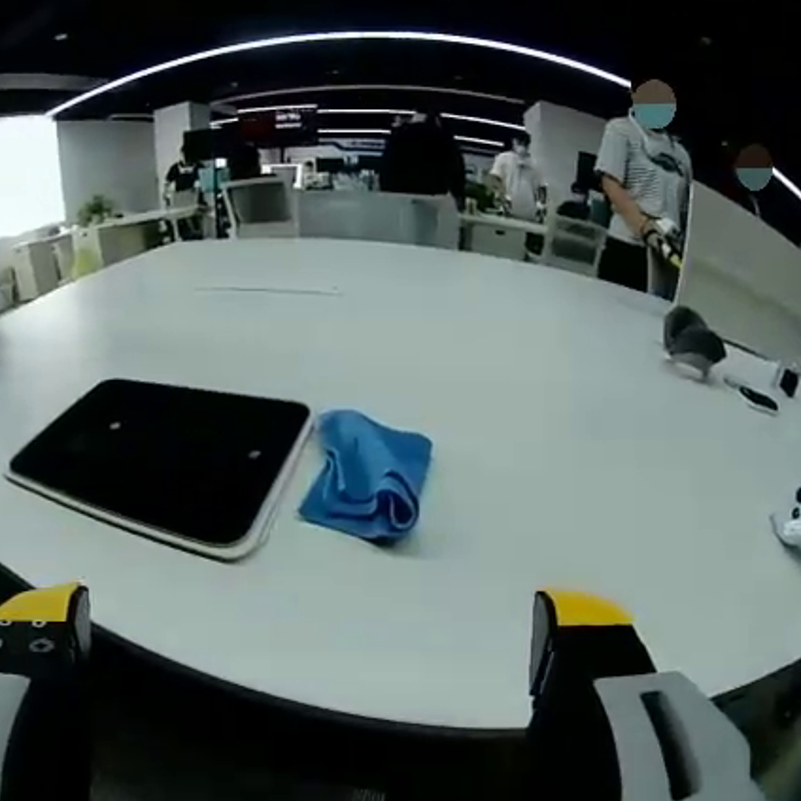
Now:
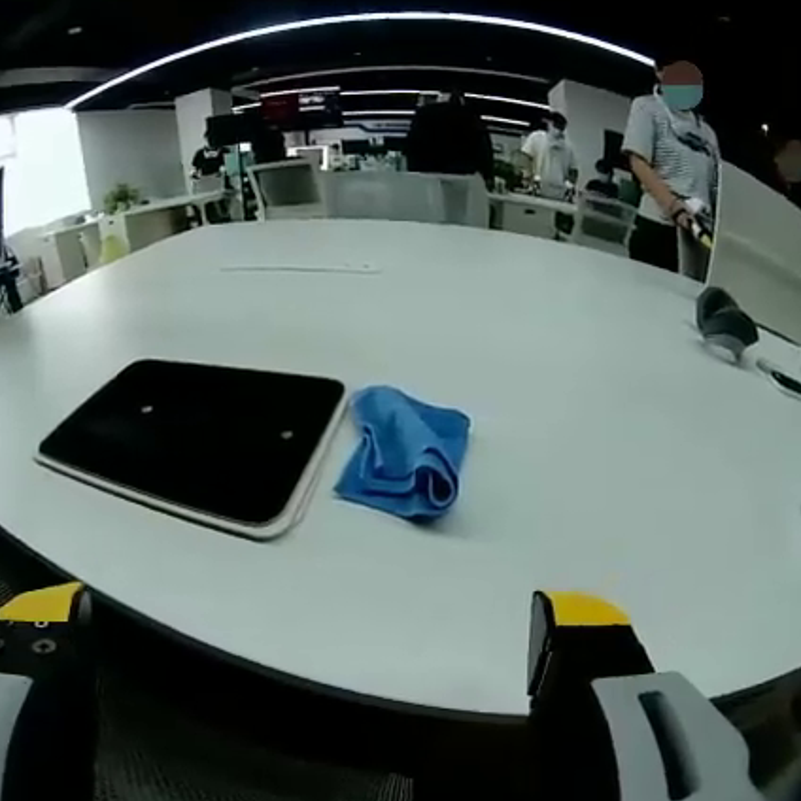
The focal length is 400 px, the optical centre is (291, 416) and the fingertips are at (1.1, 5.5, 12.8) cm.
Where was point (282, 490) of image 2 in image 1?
[248, 510]
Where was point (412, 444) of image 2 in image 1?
[374, 468]
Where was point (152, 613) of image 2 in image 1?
[121, 632]
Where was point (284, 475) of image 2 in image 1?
[250, 495]
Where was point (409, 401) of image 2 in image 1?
[372, 425]
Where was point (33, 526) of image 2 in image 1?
[4, 543]
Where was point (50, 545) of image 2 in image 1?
[21, 562]
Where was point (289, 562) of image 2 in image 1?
[254, 583]
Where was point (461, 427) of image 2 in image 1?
[423, 451]
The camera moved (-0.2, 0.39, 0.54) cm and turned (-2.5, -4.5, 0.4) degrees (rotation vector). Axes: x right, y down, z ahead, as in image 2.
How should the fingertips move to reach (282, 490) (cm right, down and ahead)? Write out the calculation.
In image 1: (248, 510)
Lens distortion: small
With the camera's turn undone = (248, 510) rotated by (2.5, 4.5, -0.4) degrees = (280, 491)
Parallax in x = 280 - 282 = -2 px, too small to triangulate
Depth ≈ 23.3 cm
Right of the camera = (x - centre x) · depth / focal length = (282 - 291) · 23.3 / 400 = -0.5 cm
Down from the camera = (y - centre y) · depth / focal length = (490 - 416) · 23.3 / 400 = 4.3 cm
From the fingertips = (right, down, depth) - fingertips = (-0.5, 4.3, 23.3) - (1.1, 5.5, 12.8) = (-1.6, -1.2, 10.5) cm
Would closing now pinch that exact spot? no
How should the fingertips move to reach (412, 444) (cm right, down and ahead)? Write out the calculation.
In image 1: (374, 468)
Lens distortion: small
With the camera's turn undone = (374, 468) rotated by (2.5, 4.5, -0.4) degrees = (407, 450)
Parallax in y = 450 - 444 = 6 px, too small to triangulate
Depth ≈ 21.9 cm
Right of the camera ≈ 6.8 cm
Down from the camera ≈ 1.6 cm
From the fingertips = (right, down, depth) - fingertips = (6.8, 1.6, 21.9) - (1.1, 5.5, 12.8) = (5.7, -3.9, 9.1) cm
Would closing now pinch that exact spot? no
